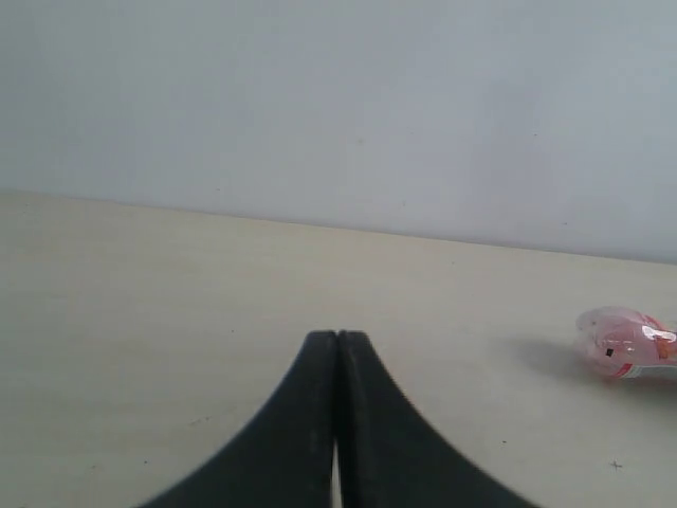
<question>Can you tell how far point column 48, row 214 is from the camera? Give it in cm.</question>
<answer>60.7 centimeters</answer>
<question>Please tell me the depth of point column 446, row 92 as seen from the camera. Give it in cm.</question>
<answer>64.9 centimeters</answer>
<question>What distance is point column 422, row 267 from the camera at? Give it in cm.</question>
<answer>65.2 centimeters</answer>
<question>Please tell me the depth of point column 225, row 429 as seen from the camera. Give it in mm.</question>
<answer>372 millimeters</answer>
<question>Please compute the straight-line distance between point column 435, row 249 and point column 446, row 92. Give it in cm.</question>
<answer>20.5 centimeters</answer>
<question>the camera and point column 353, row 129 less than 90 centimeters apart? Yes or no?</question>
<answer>yes</answer>
